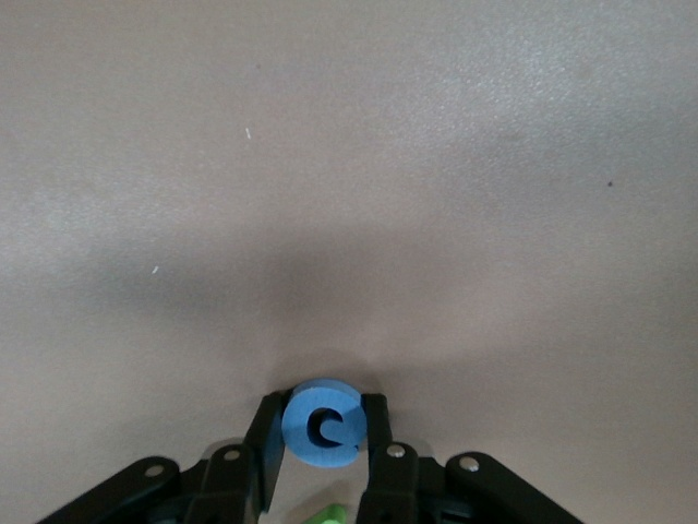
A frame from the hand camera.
Query: Point to the round blue letter.
Result: (x=322, y=424)
